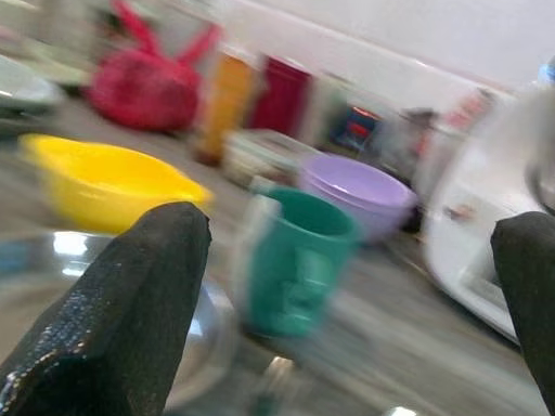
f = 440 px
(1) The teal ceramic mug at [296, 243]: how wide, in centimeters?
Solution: 7.3 cm.
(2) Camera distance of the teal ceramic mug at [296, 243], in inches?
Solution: 10.6 in.
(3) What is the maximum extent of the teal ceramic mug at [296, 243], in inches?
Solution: 4.3 in.
